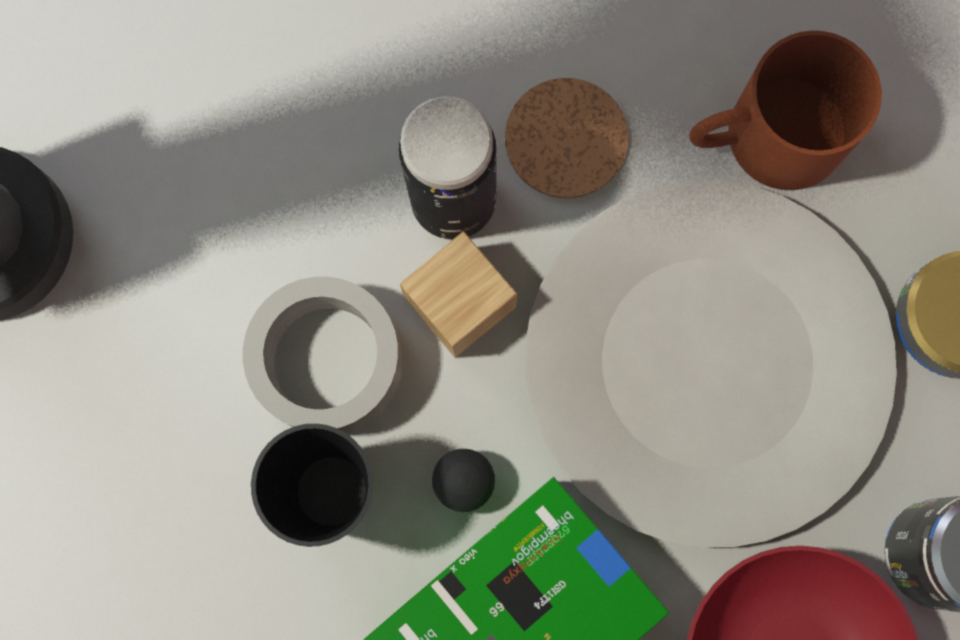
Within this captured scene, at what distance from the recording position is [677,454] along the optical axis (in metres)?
0.942

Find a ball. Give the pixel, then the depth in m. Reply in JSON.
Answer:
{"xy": [463, 480], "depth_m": 0.902}

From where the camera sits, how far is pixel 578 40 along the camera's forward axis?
3.266 ft

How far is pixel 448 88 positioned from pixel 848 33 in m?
0.293

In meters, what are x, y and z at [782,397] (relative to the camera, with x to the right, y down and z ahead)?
(0.209, 0.054, 0.947)

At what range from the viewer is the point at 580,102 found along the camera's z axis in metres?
0.984

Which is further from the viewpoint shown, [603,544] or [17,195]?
[17,195]

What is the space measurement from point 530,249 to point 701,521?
0.731 ft

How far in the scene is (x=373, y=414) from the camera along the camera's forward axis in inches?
36.58

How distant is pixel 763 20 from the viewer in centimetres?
99.7

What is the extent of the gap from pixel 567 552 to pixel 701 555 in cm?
11.5

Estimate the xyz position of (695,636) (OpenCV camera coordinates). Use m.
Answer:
(0.140, 0.206, 0.892)

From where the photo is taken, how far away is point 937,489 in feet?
3.084

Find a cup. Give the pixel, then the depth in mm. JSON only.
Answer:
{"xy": [311, 485], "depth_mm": 941}

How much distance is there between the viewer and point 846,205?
973 mm

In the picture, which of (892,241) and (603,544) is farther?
(892,241)

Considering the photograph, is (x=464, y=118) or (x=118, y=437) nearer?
(x=464, y=118)

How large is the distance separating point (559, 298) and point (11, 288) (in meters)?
0.375

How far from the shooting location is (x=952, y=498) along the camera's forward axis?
2.833 ft
